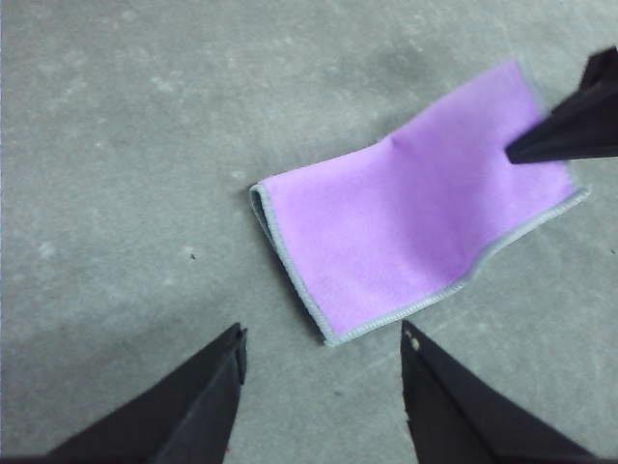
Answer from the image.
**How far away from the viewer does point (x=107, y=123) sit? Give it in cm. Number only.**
30.7

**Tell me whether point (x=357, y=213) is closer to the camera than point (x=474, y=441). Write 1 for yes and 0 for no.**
0

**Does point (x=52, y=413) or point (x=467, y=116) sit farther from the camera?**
point (x=467, y=116)

